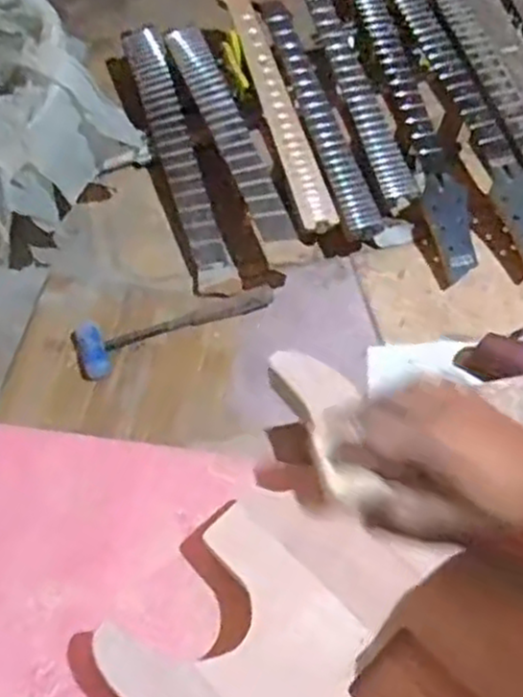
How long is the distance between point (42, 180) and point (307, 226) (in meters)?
0.394

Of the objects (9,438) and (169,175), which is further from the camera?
(169,175)

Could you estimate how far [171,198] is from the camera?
1213 millimetres

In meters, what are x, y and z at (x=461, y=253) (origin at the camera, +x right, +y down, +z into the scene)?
(0.309, -0.146, 1.128)

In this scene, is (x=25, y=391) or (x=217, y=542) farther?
(x=25, y=391)

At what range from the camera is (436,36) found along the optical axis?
1.274 metres

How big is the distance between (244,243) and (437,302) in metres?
0.306

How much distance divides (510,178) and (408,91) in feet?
0.768

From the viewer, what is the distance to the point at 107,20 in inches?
61.92

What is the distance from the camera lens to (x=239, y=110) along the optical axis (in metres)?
1.230

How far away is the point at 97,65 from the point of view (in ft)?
4.637

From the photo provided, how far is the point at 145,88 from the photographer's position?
1.292 meters

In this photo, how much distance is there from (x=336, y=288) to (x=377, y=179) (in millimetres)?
208

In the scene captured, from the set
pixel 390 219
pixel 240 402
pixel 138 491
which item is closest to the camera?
pixel 138 491

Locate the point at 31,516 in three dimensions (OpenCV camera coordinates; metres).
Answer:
(-0.177, 0.130, 0.573)

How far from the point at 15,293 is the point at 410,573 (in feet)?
2.846

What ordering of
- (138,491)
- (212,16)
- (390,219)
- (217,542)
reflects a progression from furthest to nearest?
(212,16) → (390,219) → (138,491) → (217,542)

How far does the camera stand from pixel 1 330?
3.699 ft

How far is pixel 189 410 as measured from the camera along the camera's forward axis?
104.8 centimetres

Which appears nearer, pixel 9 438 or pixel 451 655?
pixel 451 655

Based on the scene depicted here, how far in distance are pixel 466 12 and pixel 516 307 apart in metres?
0.550

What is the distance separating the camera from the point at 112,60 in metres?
1.416

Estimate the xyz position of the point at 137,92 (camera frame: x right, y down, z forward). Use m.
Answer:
(-0.210, -0.436, 1.286)
